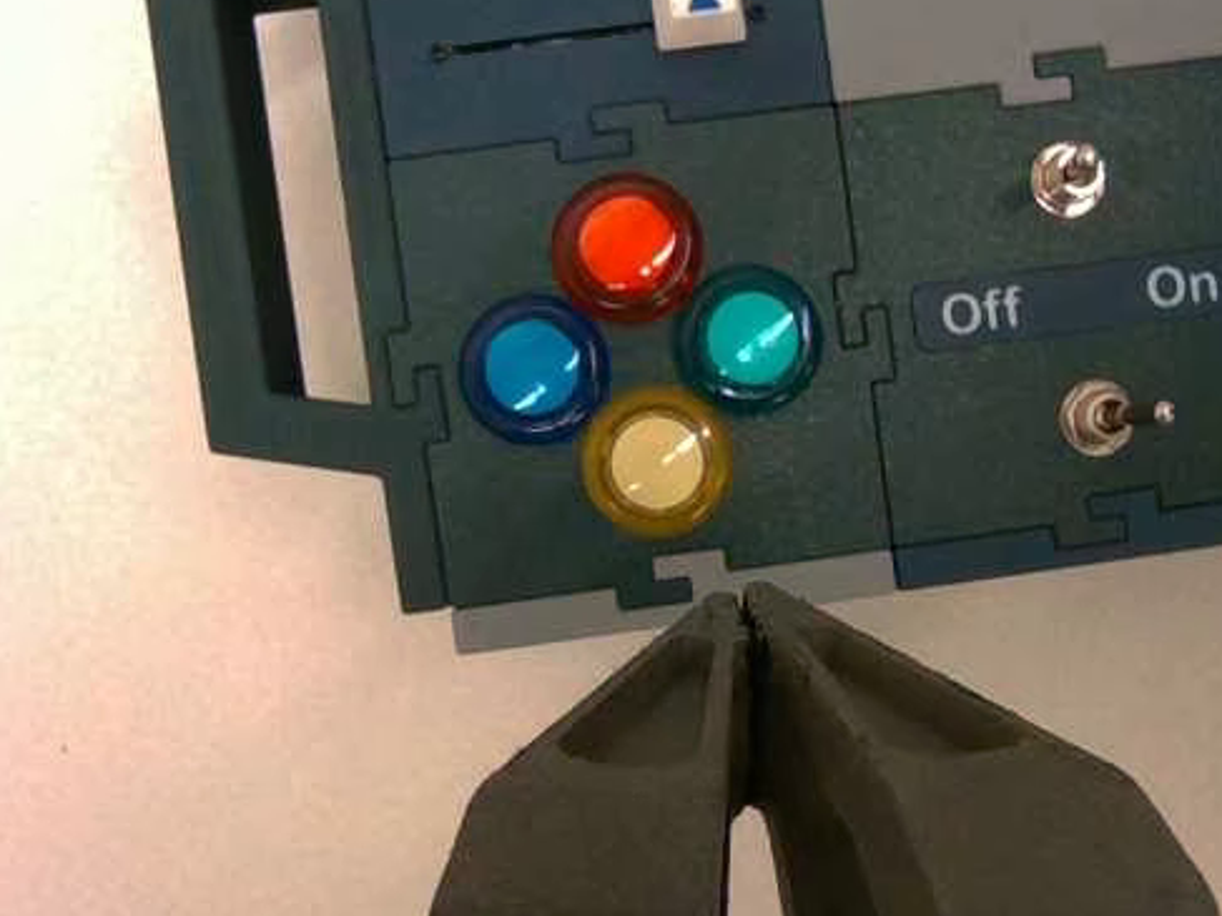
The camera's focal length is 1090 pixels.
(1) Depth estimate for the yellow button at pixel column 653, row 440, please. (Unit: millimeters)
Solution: 237 millimeters
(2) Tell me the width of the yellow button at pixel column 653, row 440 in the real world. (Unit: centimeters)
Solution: 3.2 centimeters
